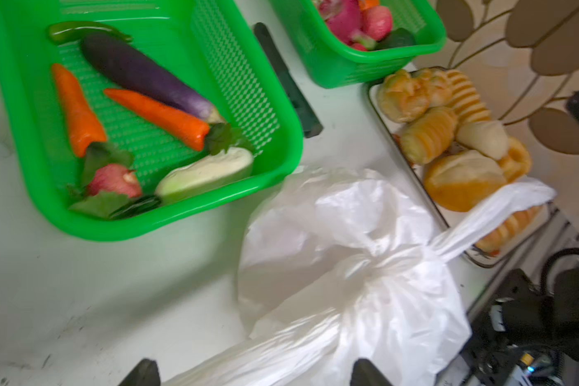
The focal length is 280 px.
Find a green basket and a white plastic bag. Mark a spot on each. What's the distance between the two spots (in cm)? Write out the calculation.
Green basket: at (179, 15), depth ≈ 43.0 cm
White plastic bag: at (346, 284), depth ≈ 20.1 cm
Gap across the image ≈ 38.9 cm
Depth gap = 43.0 - 20.1 = 22.9 cm
Straight-line distance = sqrt(gap across the image^2 + depth gap^2) = sqrt(38.9^2 + 22.9^2) = 45.1 cm
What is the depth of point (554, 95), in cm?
49.2
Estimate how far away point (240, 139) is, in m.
0.357
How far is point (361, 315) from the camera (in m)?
0.179
